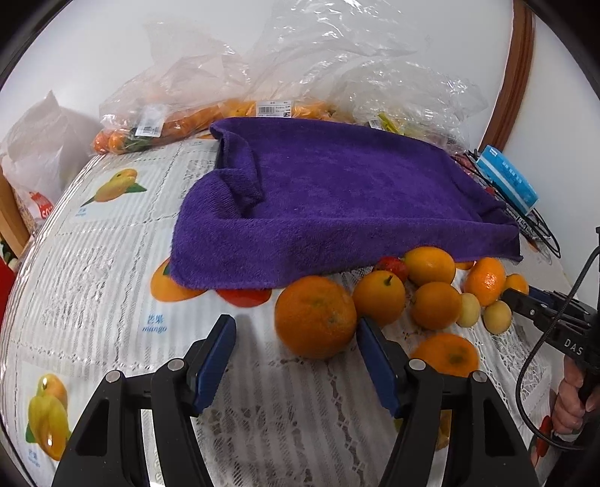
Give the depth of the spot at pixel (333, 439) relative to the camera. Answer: 8.9 cm, roughly.
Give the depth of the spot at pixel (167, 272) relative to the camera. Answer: 13.7 cm, roughly.
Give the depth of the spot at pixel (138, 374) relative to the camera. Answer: 9.3 cm, roughly.
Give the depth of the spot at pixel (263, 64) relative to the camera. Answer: 19.6 cm, roughly.
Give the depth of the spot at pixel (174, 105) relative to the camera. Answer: 22.2 cm, roughly.
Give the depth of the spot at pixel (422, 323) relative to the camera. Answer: 12.8 cm, roughly.
